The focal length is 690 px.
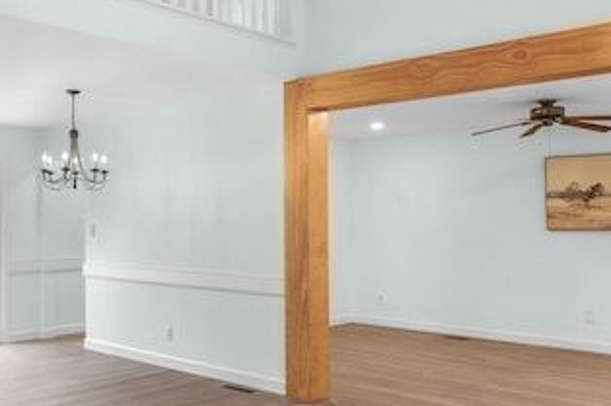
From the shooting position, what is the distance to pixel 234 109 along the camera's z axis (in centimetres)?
504

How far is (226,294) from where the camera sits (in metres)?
5.03

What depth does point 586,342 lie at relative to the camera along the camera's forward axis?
21.5 ft

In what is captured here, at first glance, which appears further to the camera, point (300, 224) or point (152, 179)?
point (152, 179)

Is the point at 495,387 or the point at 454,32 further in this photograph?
the point at 495,387

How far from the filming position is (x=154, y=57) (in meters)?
3.88

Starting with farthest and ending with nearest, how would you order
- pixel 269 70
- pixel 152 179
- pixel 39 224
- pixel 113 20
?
pixel 39 224, pixel 152 179, pixel 269 70, pixel 113 20

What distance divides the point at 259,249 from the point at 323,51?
141 centimetres

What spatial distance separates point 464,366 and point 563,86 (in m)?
2.31

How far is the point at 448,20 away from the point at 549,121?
195cm

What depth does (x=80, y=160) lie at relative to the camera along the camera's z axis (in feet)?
19.4

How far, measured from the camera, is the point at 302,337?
454 cm

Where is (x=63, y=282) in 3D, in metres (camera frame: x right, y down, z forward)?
(-2.52, 0.83, 6.88)

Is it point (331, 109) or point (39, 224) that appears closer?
point (331, 109)

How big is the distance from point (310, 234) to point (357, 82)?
101 centimetres

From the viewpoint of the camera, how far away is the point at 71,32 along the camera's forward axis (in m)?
3.32

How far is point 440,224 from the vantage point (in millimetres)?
7514

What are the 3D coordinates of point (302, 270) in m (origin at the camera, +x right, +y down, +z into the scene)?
(-0.03, 0.45, 4.55)

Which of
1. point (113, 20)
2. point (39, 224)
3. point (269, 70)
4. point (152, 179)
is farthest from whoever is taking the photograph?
point (39, 224)

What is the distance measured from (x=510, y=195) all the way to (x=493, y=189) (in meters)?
0.19

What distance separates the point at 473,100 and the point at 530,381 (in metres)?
2.17

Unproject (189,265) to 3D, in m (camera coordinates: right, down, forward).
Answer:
(-0.91, 0.49, 5.28)

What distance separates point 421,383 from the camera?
5163 millimetres
